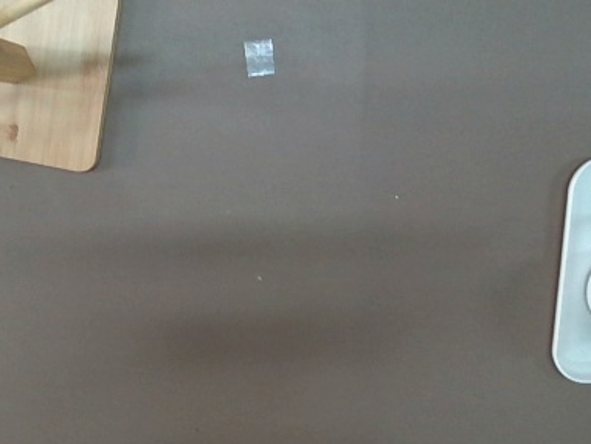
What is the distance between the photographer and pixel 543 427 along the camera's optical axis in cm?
59.8

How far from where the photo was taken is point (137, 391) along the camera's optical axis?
1.855 feet

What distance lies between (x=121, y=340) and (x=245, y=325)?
4.65 inches

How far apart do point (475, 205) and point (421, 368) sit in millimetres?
163

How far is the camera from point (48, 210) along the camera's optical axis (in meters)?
0.533

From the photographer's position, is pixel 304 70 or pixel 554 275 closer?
pixel 304 70

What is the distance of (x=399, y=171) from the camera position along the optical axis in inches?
21.59

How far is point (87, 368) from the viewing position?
55.9 centimetres

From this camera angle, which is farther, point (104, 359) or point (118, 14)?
point (104, 359)

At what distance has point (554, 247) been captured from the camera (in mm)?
570

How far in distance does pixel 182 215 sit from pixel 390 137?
199mm

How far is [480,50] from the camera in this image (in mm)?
536

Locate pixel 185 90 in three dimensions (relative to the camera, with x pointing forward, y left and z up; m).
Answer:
(0.525, 0.097, 0.114)

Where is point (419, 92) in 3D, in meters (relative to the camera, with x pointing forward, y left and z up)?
(0.538, -0.109, 0.114)

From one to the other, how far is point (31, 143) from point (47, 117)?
0.027 metres

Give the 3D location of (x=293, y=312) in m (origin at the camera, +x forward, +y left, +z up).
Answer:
(0.563, 0.002, -0.085)

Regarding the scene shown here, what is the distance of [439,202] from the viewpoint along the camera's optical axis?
555mm

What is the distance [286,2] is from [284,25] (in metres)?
0.019

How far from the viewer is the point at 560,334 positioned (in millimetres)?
580
